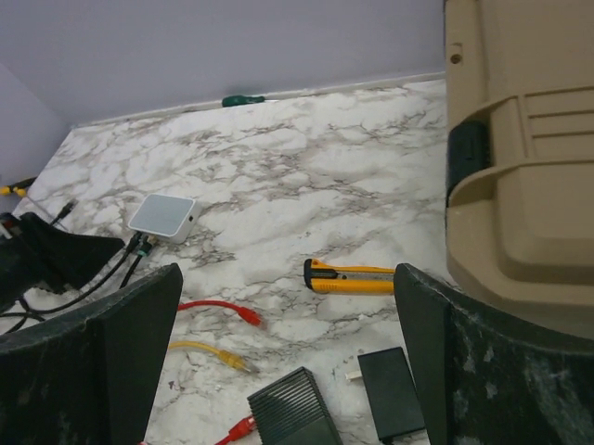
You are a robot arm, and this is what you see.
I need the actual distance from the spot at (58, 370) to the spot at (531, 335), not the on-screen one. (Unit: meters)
0.10 m
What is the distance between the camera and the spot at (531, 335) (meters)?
0.07 m
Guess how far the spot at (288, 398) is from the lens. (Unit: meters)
0.35 m
